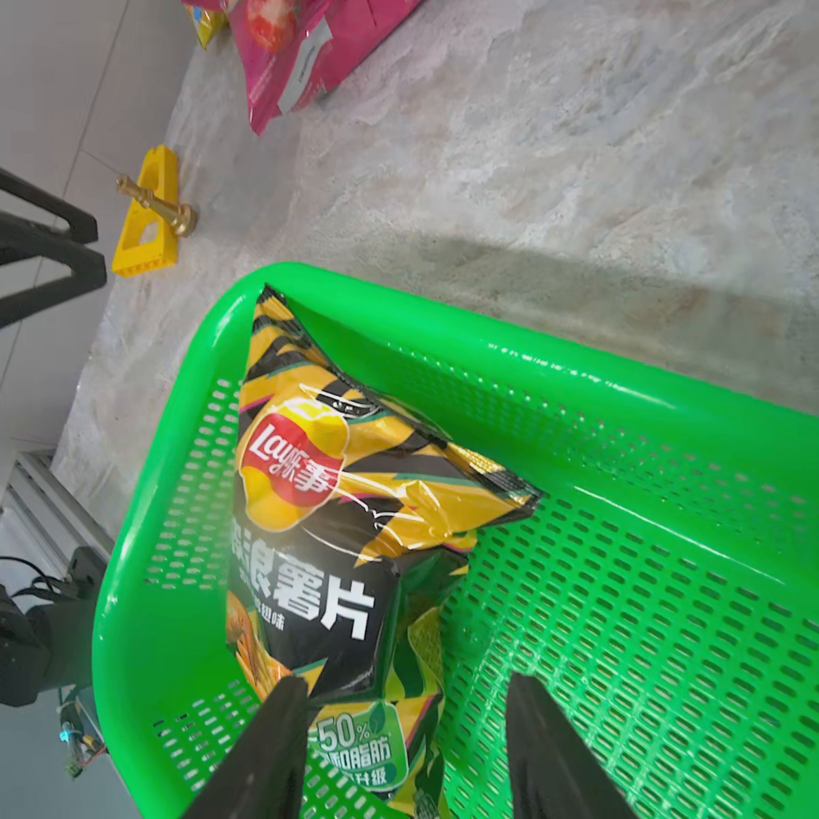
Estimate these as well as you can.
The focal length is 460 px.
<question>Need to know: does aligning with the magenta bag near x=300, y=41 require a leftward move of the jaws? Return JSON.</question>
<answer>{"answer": true}</answer>
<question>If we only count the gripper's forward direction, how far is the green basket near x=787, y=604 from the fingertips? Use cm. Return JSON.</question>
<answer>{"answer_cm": 7.8}</answer>
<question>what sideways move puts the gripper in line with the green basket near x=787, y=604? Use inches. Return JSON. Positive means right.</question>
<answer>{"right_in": 6.1}</answer>
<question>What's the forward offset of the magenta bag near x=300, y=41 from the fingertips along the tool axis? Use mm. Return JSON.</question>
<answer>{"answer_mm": 342}</answer>
